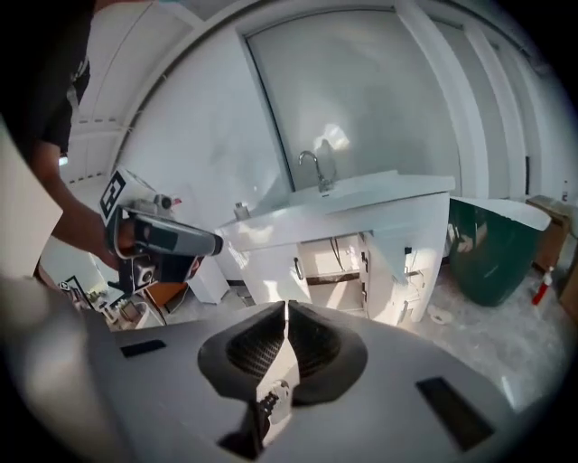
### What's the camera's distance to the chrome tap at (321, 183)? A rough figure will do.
0.79 metres

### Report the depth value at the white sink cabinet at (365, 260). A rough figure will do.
0.51 metres

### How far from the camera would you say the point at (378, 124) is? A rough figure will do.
0.70 metres

